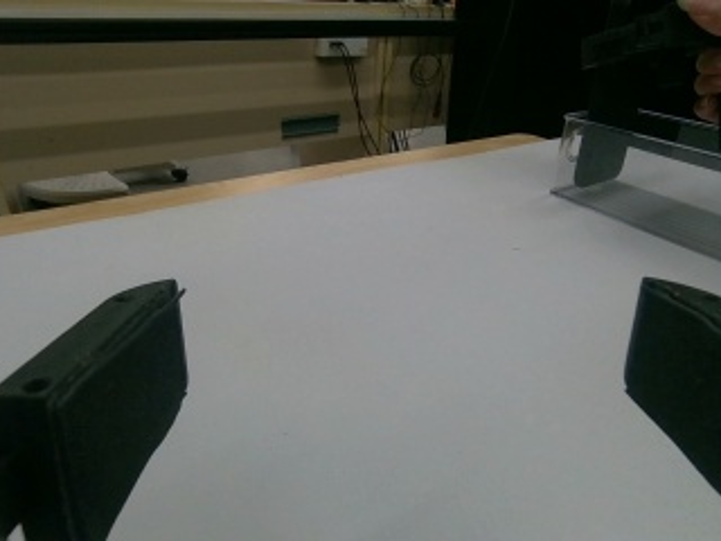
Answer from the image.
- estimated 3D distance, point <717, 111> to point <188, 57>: 126.4 centimeters
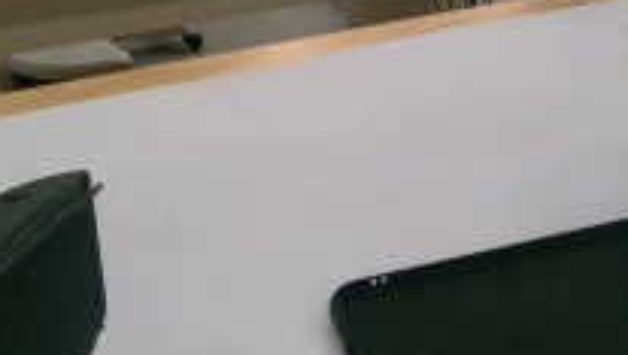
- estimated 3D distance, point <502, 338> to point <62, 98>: 37.5 centimeters
